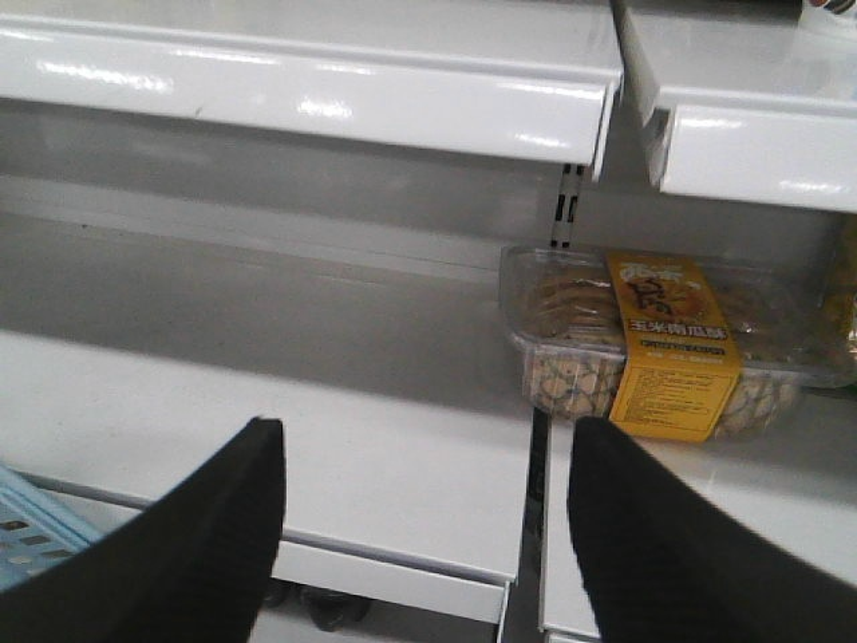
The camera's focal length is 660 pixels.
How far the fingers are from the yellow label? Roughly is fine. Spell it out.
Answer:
Thirty-seven centimetres
